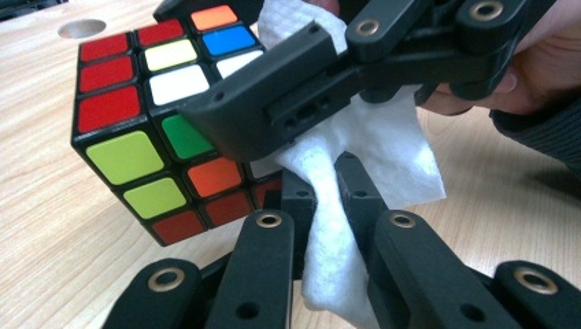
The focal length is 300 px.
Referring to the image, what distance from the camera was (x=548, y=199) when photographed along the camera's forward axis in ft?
0.649

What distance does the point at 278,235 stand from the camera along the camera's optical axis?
0.066 metres

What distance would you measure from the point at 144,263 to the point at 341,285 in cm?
13.0

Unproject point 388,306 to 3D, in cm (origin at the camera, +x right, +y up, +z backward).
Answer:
(2.2, -3.2, -6.6)

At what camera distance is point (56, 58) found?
296 millimetres

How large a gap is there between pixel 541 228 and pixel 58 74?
0.406 metres

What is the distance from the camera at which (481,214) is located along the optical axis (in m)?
0.189

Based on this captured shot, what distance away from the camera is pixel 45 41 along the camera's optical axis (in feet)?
1.042

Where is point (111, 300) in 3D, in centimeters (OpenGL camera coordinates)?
(-9.0, -6.8, -14.8)

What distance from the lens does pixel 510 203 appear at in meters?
0.195

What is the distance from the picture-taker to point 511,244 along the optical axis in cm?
17.5

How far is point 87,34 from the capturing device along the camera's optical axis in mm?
336

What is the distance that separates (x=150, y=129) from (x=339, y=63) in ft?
0.196

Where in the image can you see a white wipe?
[370,156]

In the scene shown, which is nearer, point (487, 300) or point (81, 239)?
point (487, 300)

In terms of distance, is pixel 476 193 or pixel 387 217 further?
pixel 476 193

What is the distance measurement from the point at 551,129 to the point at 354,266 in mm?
134
